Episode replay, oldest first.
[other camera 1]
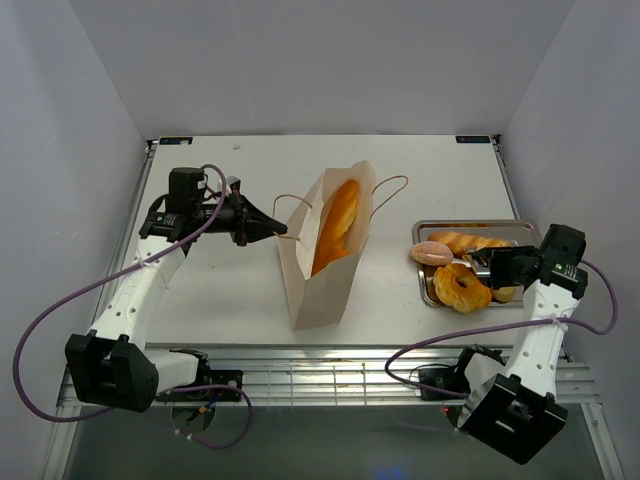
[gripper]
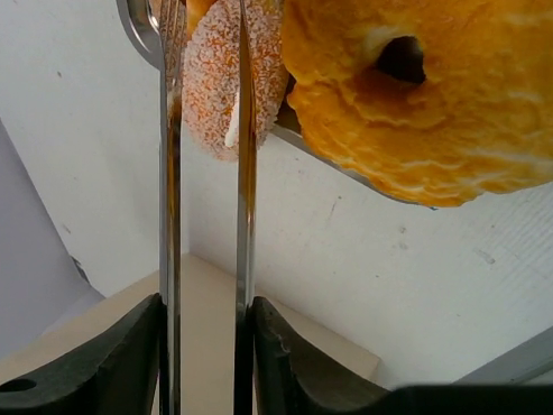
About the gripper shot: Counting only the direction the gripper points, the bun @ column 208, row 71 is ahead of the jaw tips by 14.1 centimeters.
